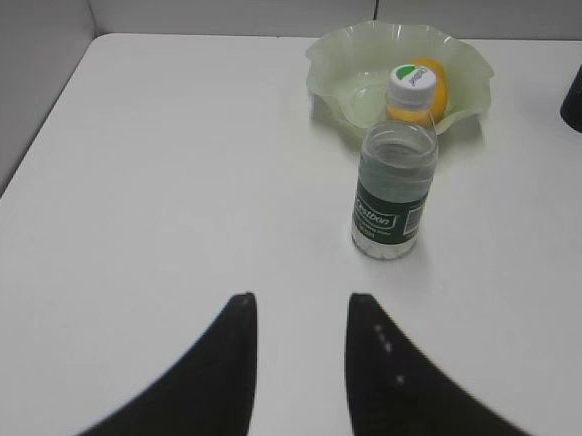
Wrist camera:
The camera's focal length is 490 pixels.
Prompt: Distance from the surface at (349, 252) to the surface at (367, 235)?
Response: About 3.3 cm

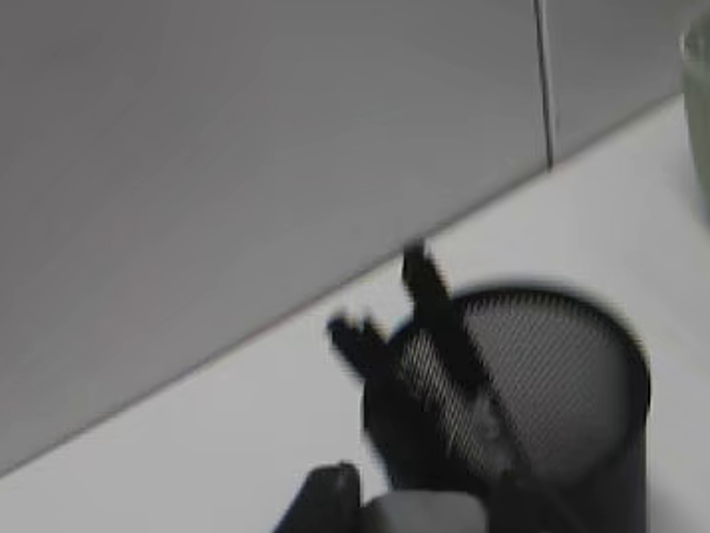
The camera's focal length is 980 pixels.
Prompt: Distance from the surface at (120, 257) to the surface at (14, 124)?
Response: About 7.6 cm

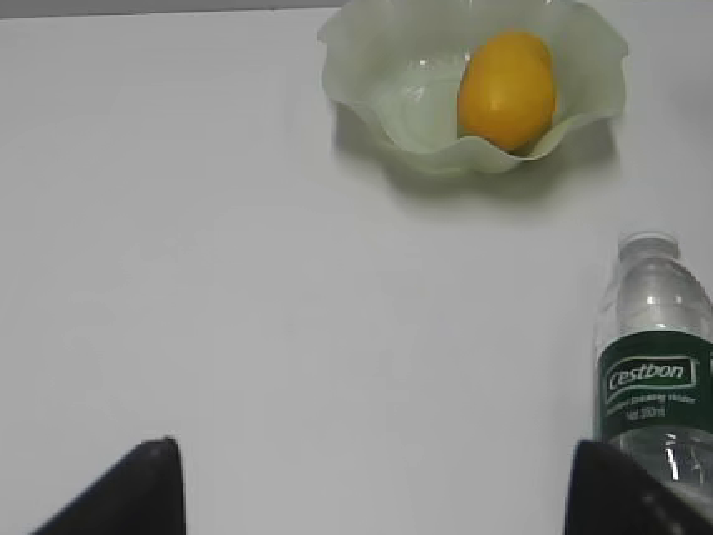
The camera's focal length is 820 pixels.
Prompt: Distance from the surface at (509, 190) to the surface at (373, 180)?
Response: About 9.1 cm

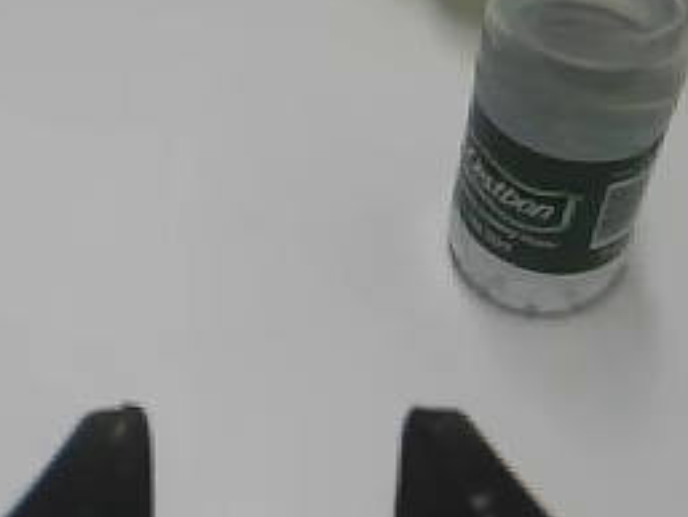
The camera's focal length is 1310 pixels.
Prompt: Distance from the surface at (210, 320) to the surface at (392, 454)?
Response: About 7.5 cm

